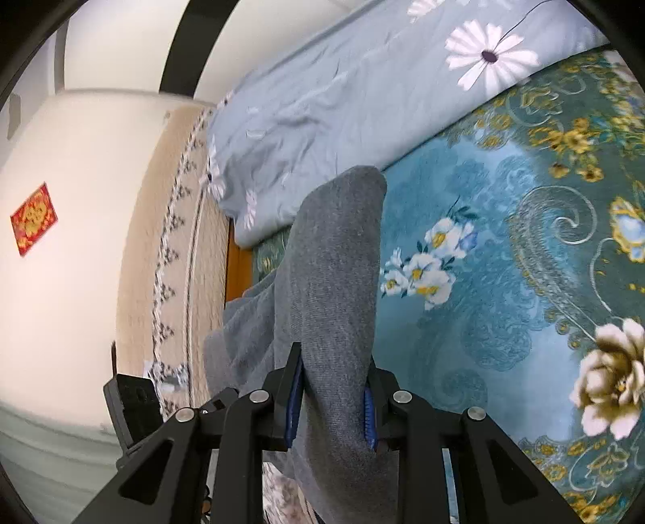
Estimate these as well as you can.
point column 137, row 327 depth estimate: 78.4 cm
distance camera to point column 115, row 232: 96.1 cm
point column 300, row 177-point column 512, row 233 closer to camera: Point column 512, row 233
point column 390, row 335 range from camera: 47.2 cm
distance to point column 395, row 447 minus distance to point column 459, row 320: -28.8 cm
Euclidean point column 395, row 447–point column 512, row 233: 36.3 cm
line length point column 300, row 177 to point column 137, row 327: 85.7 cm
